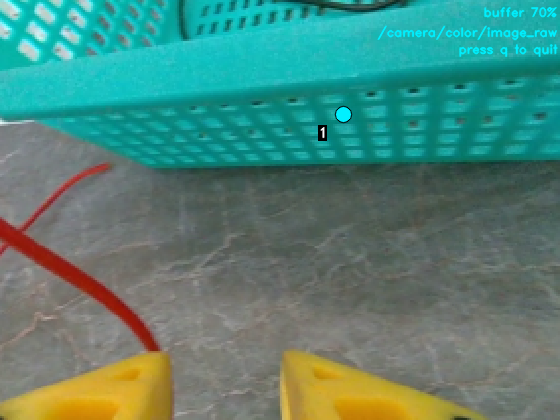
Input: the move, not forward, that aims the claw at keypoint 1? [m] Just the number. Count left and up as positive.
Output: [-0.035, 0.041]
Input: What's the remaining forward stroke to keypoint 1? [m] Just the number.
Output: 0.060
